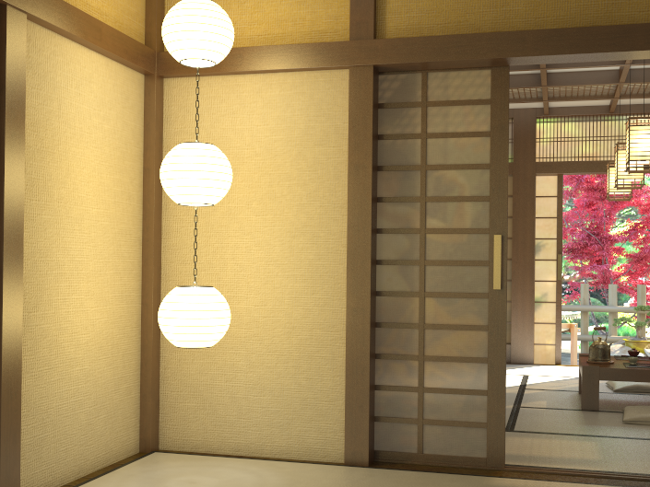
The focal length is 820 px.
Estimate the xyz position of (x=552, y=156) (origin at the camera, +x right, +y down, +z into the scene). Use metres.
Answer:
(2.66, -1.01, 9.50)

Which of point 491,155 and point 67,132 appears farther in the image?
point 491,155

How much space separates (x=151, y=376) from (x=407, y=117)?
2.12m

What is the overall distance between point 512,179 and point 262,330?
566 centimetres

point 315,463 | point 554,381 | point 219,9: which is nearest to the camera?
point 219,9

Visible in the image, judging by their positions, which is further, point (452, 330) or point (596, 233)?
point (596, 233)

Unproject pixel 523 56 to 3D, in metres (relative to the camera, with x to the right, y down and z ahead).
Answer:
(1.05, -0.99, 4.31)

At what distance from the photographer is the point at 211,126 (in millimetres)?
4871

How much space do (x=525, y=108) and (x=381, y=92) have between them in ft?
17.2

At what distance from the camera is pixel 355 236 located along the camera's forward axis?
14.9 ft

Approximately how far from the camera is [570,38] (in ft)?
13.9

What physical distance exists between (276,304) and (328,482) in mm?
1096

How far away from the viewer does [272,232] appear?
4744mm

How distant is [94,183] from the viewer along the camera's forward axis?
4370 millimetres

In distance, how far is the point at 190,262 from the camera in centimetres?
488

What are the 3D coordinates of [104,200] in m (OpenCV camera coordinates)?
(-1.19, -0.23, 4.47)

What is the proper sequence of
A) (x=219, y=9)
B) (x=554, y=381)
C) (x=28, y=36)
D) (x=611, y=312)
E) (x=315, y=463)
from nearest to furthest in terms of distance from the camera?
(x=28, y=36) → (x=219, y=9) → (x=315, y=463) → (x=554, y=381) → (x=611, y=312)

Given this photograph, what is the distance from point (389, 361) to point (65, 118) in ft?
7.13

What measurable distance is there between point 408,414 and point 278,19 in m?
2.39

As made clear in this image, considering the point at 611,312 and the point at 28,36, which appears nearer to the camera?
the point at 28,36

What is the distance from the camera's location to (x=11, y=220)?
11.9ft

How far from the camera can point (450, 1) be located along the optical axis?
4.50 metres

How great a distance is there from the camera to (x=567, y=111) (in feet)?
30.8
